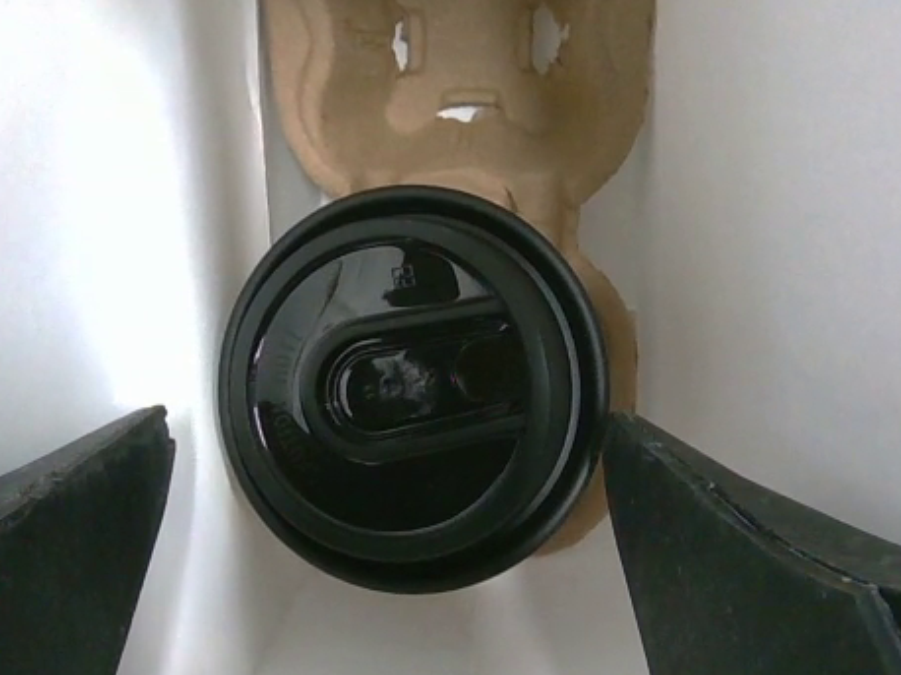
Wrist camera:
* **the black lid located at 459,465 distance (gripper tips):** 2.0 cm.
